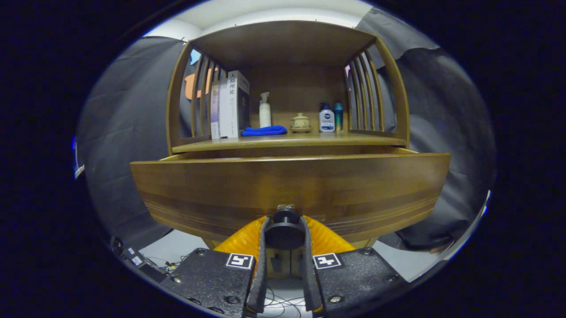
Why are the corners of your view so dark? The wide fisheye lens gives a round image, leaving the corners black.
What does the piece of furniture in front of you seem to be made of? It seems to be made of brown wood.
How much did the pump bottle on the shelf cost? I can't tell its price from the photo.
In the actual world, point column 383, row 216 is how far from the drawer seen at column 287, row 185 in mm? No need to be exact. 157 mm
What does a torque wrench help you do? It helps tighten a bolt or nut to a specific torque.
